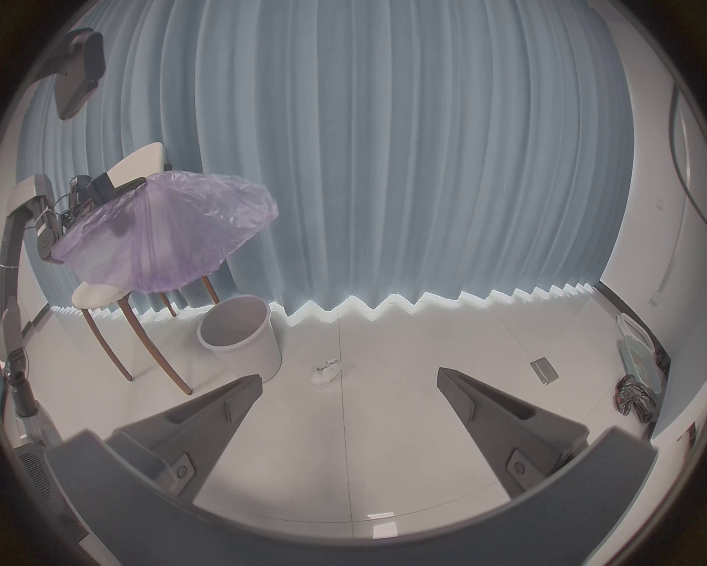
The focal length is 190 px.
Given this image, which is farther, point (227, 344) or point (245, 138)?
point (227, 344)

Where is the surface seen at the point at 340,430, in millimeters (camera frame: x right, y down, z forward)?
(-36, 413, 461)

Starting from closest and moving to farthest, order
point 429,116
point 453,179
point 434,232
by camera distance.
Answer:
point 429,116 < point 453,179 < point 434,232

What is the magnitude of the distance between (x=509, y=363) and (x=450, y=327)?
288mm

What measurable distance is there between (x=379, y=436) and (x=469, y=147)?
0.926 metres

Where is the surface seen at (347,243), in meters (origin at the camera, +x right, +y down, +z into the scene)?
(-0.020, -0.152, 0.703)

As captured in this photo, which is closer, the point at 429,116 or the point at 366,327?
the point at 429,116

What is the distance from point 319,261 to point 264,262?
0.235 meters

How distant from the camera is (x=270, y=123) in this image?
43.5 centimetres

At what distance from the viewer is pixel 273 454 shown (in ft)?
1.271

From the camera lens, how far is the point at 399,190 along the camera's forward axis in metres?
0.568

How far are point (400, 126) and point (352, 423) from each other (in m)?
0.872

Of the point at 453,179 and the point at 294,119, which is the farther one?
the point at 453,179

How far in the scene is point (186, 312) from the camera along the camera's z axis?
854mm

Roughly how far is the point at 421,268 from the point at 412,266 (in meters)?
0.038

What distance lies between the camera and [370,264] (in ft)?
2.387

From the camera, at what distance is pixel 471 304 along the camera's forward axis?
875 mm

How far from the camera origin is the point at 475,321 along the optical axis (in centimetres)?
78.4

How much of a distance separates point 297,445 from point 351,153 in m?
0.865

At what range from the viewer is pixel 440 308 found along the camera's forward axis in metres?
0.867

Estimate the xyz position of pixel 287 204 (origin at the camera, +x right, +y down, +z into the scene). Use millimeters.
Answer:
(-221, -268, 599)

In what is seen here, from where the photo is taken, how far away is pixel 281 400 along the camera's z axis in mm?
530

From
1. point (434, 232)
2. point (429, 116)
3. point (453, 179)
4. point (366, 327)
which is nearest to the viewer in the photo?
point (429, 116)
